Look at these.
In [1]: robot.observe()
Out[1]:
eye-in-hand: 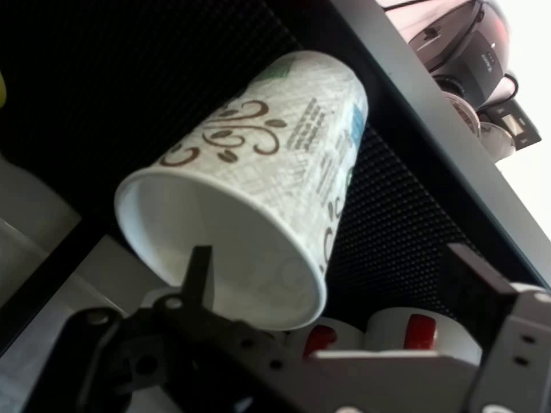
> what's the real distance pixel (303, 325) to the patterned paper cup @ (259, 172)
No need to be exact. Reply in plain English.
Straight-line distance, pixel (303, 325) to the patterned paper cup @ (259, 172): 6 cm.
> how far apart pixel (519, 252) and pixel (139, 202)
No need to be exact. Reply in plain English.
The actual distance between pixel (519, 252) and pixel (139, 202) is close to 22 cm.
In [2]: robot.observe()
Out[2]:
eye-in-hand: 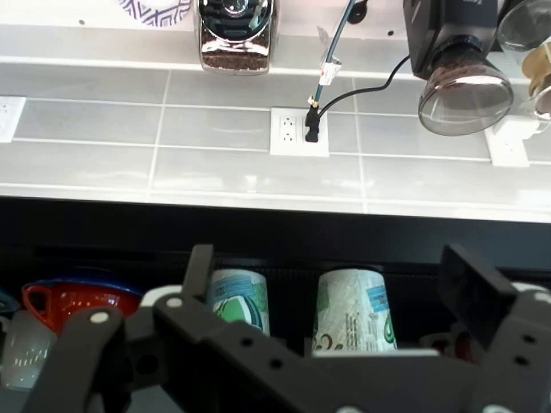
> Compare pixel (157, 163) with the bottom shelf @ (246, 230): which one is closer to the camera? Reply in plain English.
In the comparison between pixel (157, 163) and the bottom shelf @ (246, 230), the closer to the camera is the bottom shelf @ (246, 230).
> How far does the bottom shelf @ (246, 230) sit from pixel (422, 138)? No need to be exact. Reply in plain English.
The segment joining pixel (422, 138) and the bottom shelf @ (246, 230) has a length of 63 cm.
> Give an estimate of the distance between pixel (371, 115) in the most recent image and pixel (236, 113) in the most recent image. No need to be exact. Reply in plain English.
The 3D distance between pixel (371, 115) in the most recent image and pixel (236, 113) in the most recent image comes to 29 cm.
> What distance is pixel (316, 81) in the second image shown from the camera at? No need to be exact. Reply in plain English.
The depth at pixel (316, 81) in the second image shown is 94 cm.
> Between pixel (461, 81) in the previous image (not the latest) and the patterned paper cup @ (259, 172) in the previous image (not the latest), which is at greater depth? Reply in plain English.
From the camera's viewpoint, the farther of pixel (461, 81) in the previous image (not the latest) and the patterned paper cup @ (259, 172) in the previous image (not the latest) is pixel (461, 81) in the previous image (not the latest).
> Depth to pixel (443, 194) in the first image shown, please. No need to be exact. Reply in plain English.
The camera sees pixel (443, 194) in the first image shown at a depth of 24 cm.
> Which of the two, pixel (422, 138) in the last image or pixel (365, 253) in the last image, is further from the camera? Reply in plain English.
Depth comparison of pixel (422, 138) in the last image and pixel (365, 253) in the last image: the farther is pixel (422, 138) in the last image.
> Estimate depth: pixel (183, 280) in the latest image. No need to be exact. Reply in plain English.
From the lens, pixel (183, 280) in the latest image is about 40 cm away.
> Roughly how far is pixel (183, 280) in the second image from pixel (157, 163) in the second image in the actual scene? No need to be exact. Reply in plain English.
As the crow flies, pixel (183, 280) in the second image to pixel (157, 163) in the second image is 46 cm.
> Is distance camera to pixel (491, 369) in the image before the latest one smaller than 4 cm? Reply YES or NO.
NO
